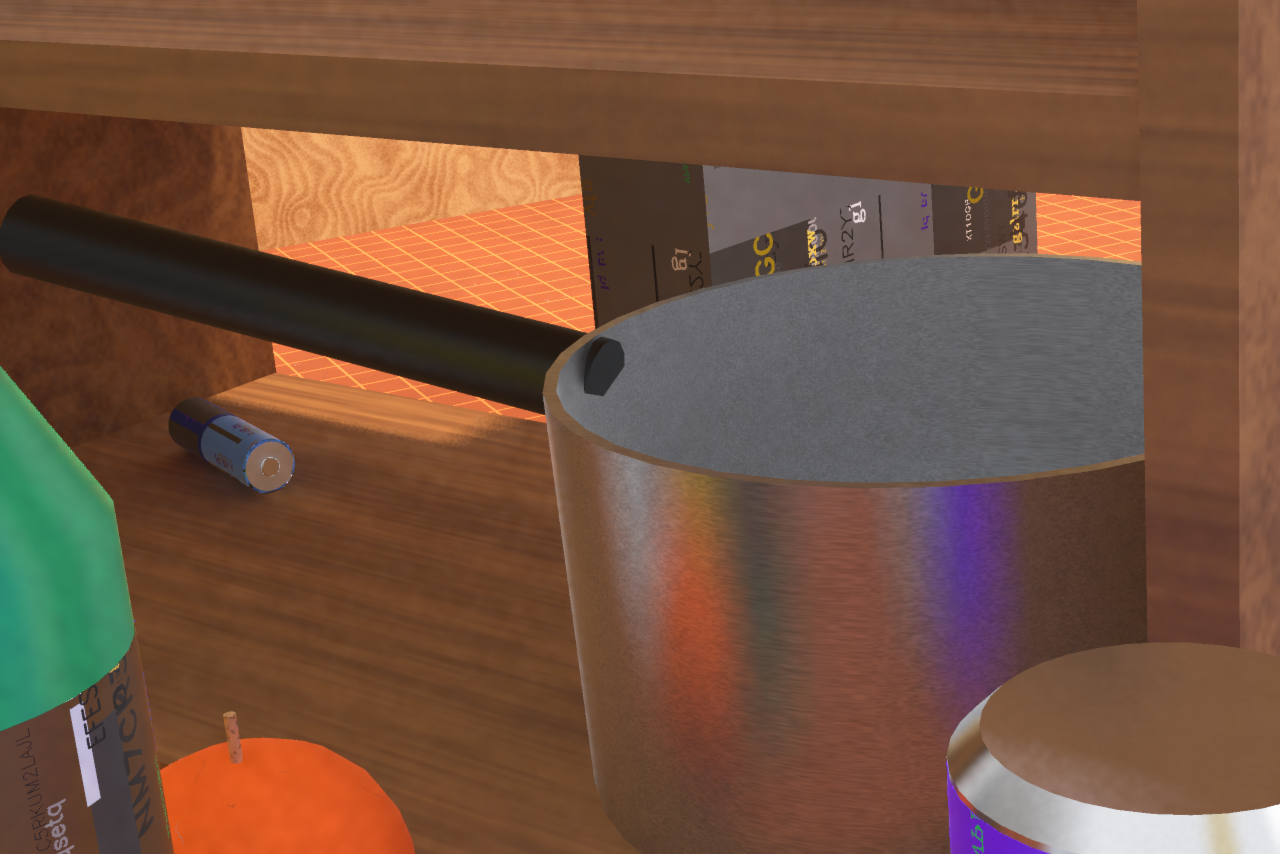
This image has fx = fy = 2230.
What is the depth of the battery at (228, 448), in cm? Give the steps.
Real size ≈ 1.8 cm
Endpoints: (218, 468), (244, 421)
Apparent size = √((244 − 218)² + (468 − 421)²) = 54 px
Depth = focal length × real size ÷ apparent size = 2230 × 1.8 ÷ 54 = 74.3 cm
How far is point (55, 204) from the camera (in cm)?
58.3
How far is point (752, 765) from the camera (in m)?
0.444
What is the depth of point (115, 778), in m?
0.338
